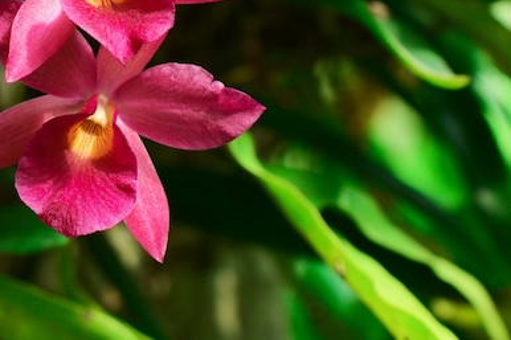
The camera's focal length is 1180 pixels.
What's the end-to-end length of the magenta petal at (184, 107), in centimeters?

Somewhere around 3.0 centimeters.

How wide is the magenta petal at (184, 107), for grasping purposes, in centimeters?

I'd say 1.7 centimeters.

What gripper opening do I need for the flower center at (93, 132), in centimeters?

My estimate is 0.9 centimeters.

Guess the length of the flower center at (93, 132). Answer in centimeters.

Estimated 1.3 centimeters.

